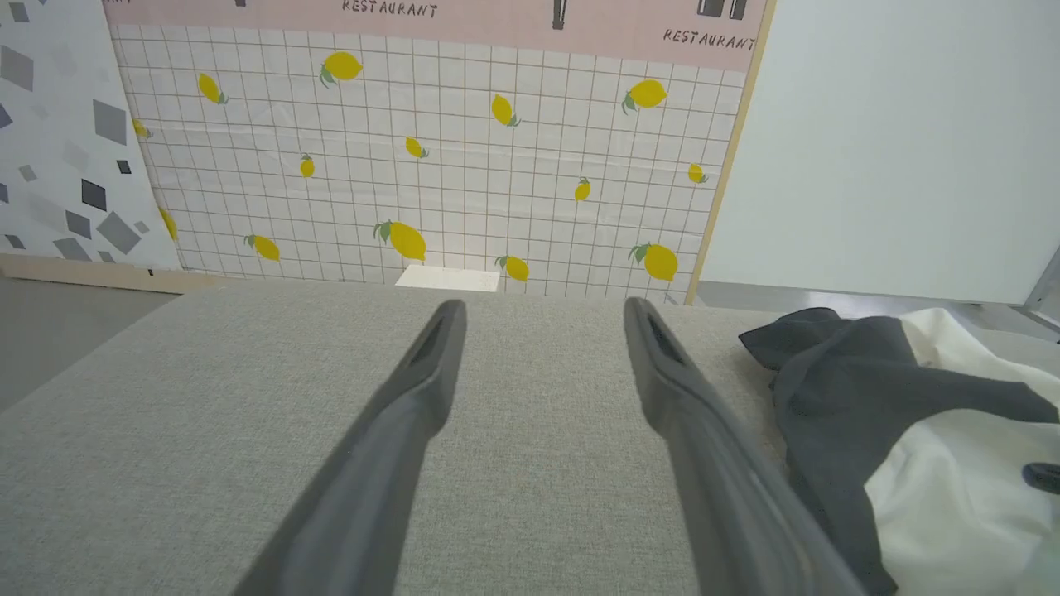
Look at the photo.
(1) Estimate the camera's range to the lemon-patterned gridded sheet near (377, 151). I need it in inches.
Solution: 34.0
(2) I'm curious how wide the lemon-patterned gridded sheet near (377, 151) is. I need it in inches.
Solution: 18.3
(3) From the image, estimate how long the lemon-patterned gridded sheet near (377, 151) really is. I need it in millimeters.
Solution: 1247
